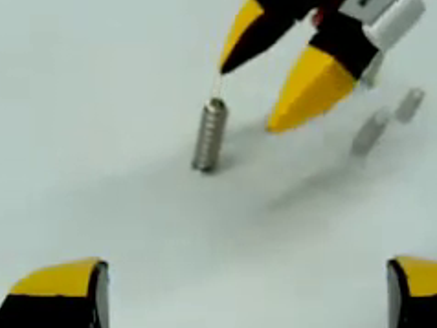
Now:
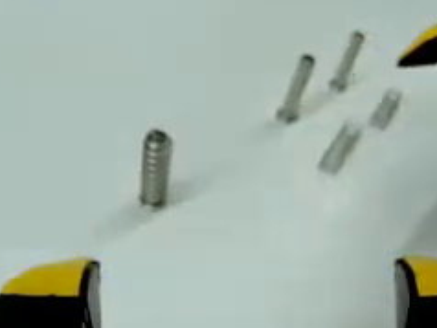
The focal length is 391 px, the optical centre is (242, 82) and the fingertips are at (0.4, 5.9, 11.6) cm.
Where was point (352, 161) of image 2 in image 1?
[379, 149]
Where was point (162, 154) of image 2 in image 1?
[219, 120]
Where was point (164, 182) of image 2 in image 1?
[216, 149]
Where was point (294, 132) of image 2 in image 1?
[328, 119]
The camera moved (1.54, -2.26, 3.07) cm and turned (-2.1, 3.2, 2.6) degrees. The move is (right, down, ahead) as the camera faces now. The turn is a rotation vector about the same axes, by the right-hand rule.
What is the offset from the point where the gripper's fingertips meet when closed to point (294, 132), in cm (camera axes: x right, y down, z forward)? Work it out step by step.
In image 1: (328, 119)
Lens distortion: small
With the camera's turn undone = (328, 119) rotated by (2.1, -3.2, -2.6) degrees = (306, 101)
Shift in y = 101 − 132 = -31 px
Pixels from centre = 101 − 82 = 19 px
Depth = (focal length × move down − pixels from centre × move ahead) / shift = (391 × (-2.26) − 19 × 3.07) / (-31) = (-883.66 − 58.33) / (-31) = -941.99 / (-31) = 30.4 cm
Right of the camera = (x − centre x) × depth / focal length = (294 − 242) × 30.4 / 391 = 4.0 cm
Down from the camera = (y − centre y) × depth / focal length = (132 − 82) × 30.4 / 391 = 3.9 cm
From the fingertips = (right, down, depth) − fingertips = (4.0, 3.9, 30.4) − (0.4, 5.9, 11.6) = (3.6, -2.0, 18.8) cm
Between the fingers? no
